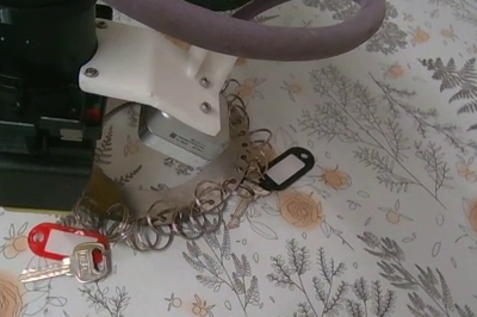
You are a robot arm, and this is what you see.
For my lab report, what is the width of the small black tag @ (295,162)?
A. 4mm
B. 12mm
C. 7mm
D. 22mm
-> D
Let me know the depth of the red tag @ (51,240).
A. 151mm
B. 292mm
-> B
